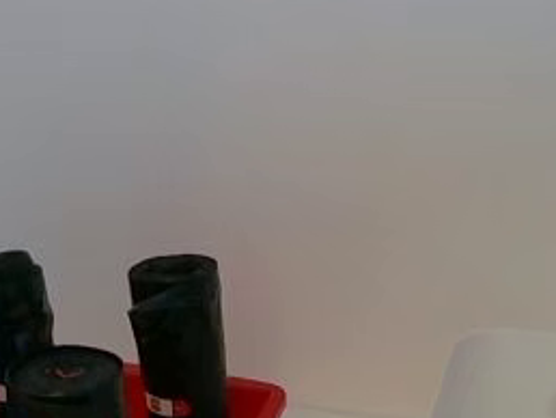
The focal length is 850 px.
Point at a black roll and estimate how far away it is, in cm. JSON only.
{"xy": [175, 289], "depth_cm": 42.7}
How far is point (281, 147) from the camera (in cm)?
55.8
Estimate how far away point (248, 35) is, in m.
0.537
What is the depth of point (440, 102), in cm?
51.7
